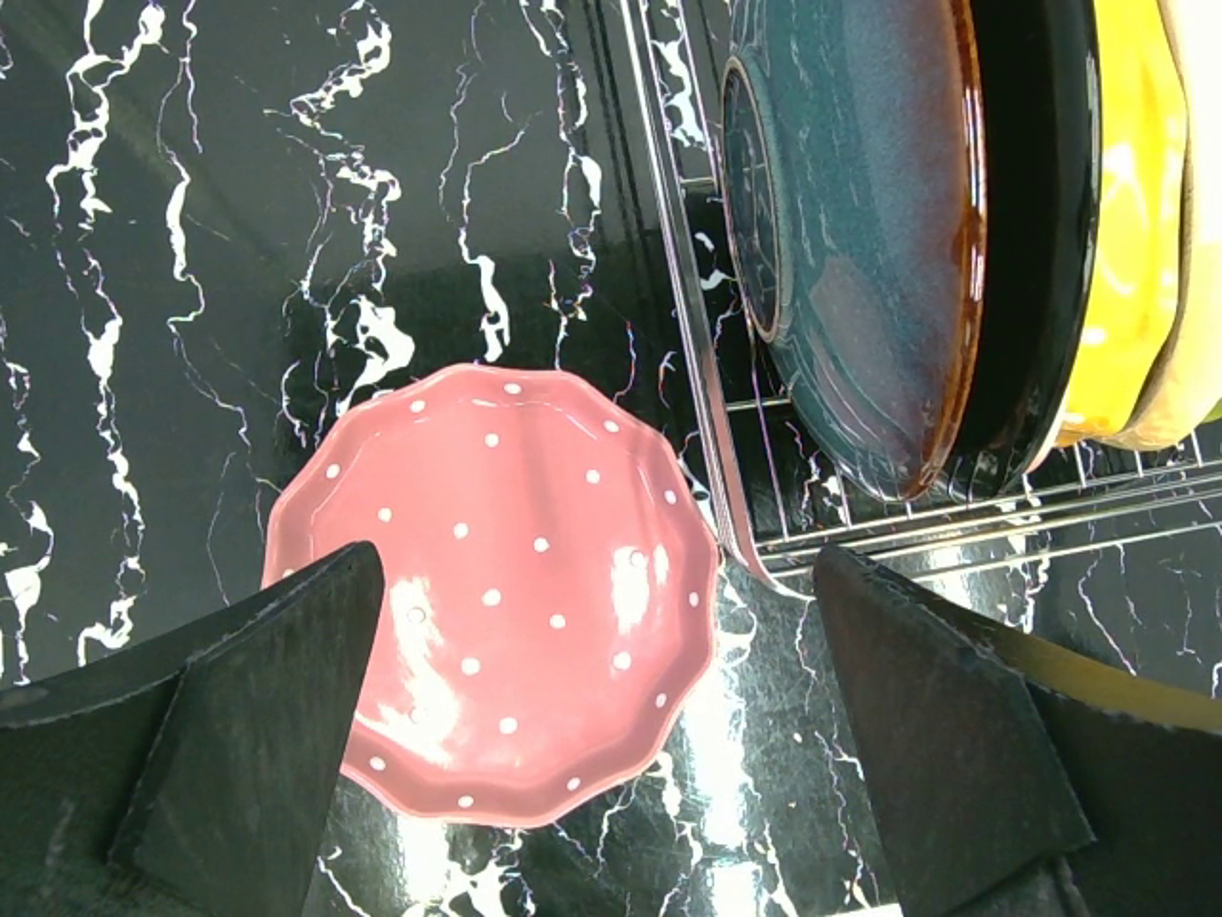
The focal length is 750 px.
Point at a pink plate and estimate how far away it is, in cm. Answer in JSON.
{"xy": [531, 520], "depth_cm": 33.6}
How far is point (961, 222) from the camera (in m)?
0.156
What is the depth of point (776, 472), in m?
0.360
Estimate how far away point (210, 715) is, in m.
0.083
